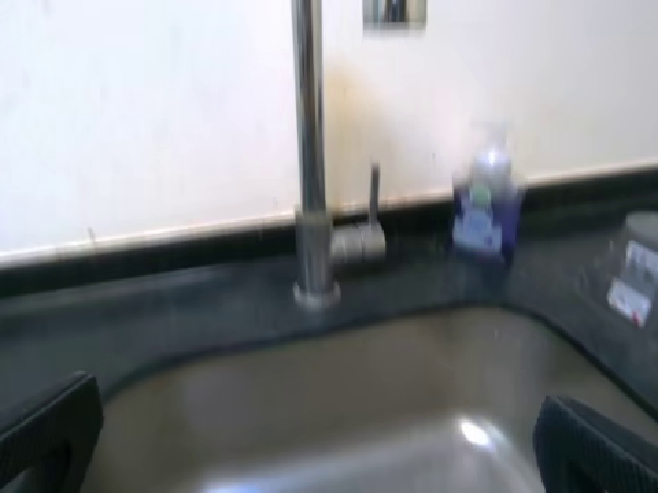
Is the spot at [573, 256] more than 30 inches from where the picture was taken?
[A] No
[B] Yes
A
Is it the spot at [620, 245] or the spot at [259, 243] that's closer to the camera?
[A] the spot at [259, 243]
[B] the spot at [620, 245]
B
how far apart the spot at [259, 243] and the spot at [620, 245]
[A] 14.9 inches
[B] 7.8 inches
[C] 4.1 inches
[D] 28.3 inches
A
What's the distance to the spot at [369, 232] from the camera position?
[A] 5.6 inches
[B] 18.7 inches
[C] 10.2 inches
B
which one closer to camera, the spot at [532, 230] or the spot at [107, 88]?
[A] the spot at [532, 230]
[B] the spot at [107, 88]
B
Estimate depth: the spot at [479, 315].
[A] 48.9 inches
[B] 18.3 inches
[C] 30.0 inches
B
